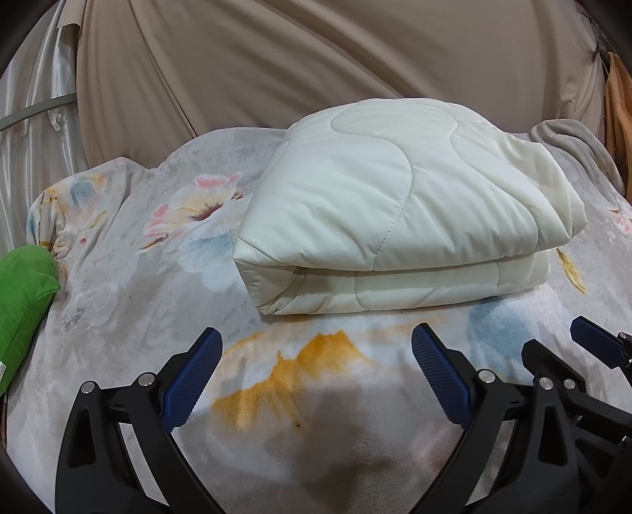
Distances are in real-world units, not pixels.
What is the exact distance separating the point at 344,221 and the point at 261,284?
0.059 metres

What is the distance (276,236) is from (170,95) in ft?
2.023

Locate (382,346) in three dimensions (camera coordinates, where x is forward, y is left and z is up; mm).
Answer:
(140, -42, -55)

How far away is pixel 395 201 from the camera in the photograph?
11.7 cm

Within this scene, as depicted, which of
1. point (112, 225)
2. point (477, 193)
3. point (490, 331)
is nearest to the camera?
point (477, 193)

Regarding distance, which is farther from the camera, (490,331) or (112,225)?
(112,225)

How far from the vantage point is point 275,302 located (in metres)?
0.152

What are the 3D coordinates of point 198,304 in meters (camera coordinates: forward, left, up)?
(0.190, 0.102, -0.041)

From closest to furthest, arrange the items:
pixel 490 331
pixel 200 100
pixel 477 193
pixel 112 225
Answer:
pixel 477 193, pixel 490 331, pixel 112 225, pixel 200 100

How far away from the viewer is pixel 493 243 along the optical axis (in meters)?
0.109

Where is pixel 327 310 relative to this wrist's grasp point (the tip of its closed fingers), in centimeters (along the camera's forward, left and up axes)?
(2.5, -0.8, 0.0)

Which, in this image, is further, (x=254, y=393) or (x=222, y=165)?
(x=222, y=165)

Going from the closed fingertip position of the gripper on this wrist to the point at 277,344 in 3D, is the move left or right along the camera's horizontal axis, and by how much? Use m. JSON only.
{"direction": "left", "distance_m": 0.025}

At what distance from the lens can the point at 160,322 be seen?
0.172 meters

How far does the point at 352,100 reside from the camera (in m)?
0.456

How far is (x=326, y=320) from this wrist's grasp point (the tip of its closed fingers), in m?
0.035

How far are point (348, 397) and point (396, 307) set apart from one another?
66mm

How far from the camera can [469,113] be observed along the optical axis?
16.3 centimetres

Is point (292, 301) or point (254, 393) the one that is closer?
point (254, 393)

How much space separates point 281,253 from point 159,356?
131 millimetres

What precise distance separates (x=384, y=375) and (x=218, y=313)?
0.132 m

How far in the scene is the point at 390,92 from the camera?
42.9 cm

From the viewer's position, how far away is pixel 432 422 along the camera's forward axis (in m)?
0.095

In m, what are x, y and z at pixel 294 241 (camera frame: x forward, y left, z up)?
(0.121, 0.011, 0.008)

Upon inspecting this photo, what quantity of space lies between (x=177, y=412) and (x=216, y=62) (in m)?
0.620

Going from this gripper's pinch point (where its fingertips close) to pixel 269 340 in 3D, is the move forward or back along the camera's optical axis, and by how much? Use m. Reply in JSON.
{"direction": "forward", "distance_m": 0.024}

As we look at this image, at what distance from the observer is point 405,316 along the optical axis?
15.6cm
